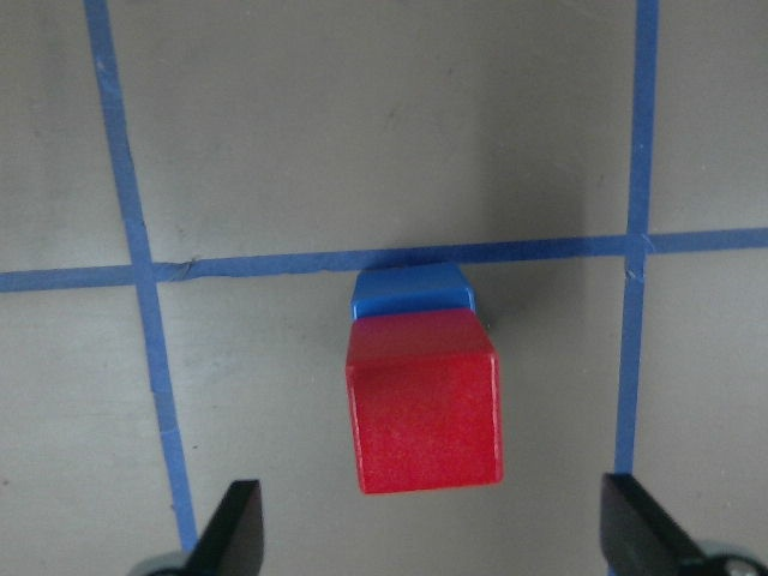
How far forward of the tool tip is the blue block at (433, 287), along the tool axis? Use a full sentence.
The forward distance from the fingertips along the tool axis to the blue block at (433, 287) is 0.072 m.

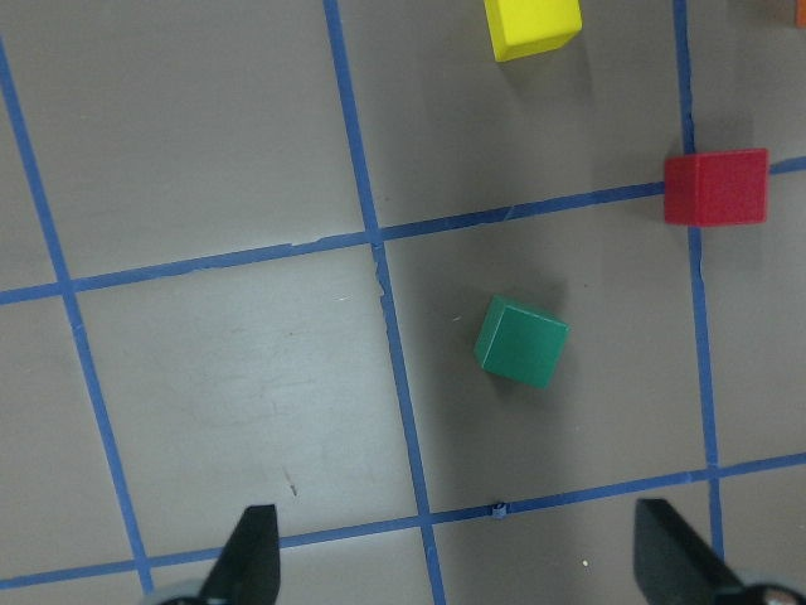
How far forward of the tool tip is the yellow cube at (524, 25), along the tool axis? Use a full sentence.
The forward distance from the fingertips along the tool axis to the yellow cube at (524, 25) is 0.233 m.

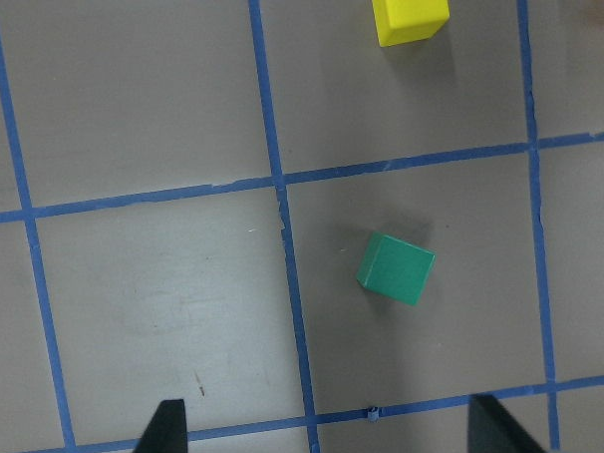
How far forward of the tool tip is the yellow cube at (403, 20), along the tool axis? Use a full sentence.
The forward distance from the fingertips along the tool axis to the yellow cube at (403, 20) is 0.239 m.

